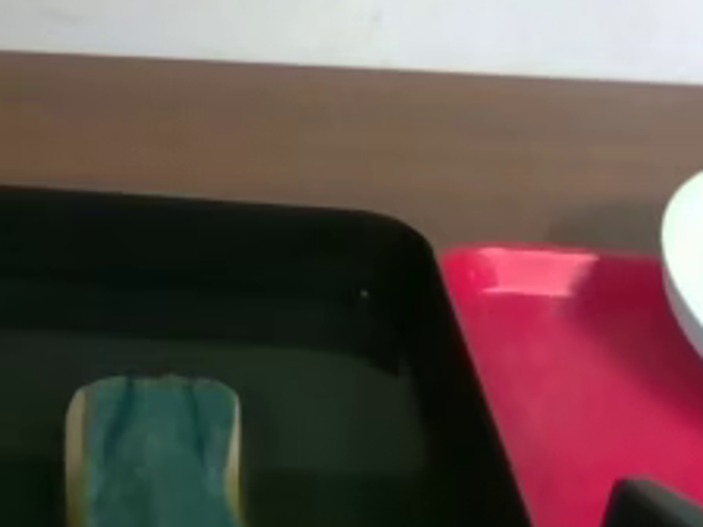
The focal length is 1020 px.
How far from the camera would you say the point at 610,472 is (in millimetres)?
375

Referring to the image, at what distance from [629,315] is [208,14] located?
0.302 metres

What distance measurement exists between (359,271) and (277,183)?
0.357 ft

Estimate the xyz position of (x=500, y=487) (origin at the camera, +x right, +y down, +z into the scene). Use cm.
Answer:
(3.9, 6.2, 31.0)

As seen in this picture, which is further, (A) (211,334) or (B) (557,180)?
(B) (557,180)

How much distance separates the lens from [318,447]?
0.349m

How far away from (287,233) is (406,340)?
59 millimetres

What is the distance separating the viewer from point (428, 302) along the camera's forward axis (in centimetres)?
38.7

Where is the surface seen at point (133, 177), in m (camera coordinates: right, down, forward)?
(-0.106, -0.042, 0.490)

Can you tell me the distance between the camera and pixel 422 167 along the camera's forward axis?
21.30 inches

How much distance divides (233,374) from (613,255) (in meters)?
0.174

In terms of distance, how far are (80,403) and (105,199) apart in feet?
0.319

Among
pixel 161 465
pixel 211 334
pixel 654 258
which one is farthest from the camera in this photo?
pixel 654 258

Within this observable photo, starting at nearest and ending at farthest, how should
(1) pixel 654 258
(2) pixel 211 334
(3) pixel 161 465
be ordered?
(3) pixel 161 465
(2) pixel 211 334
(1) pixel 654 258

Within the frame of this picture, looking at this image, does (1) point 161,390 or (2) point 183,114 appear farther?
(2) point 183,114

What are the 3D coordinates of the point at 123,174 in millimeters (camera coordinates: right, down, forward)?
(-111, -43, 491)

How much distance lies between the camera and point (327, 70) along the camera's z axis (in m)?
0.631

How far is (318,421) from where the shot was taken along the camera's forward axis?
360 mm

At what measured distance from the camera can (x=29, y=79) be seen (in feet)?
1.841

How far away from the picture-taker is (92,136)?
51.8 centimetres

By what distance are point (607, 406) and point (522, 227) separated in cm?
12.5

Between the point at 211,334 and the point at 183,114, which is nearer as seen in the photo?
the point at 211,334

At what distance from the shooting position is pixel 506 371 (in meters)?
0.410
